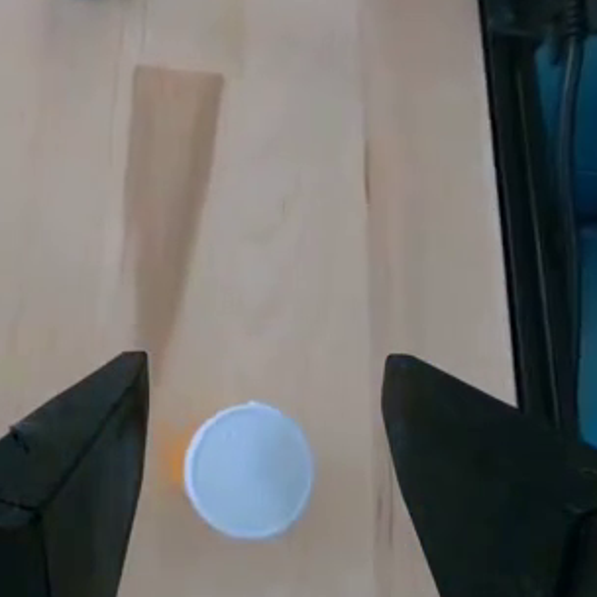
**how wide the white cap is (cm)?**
About 2.8 cm, judging by the image.

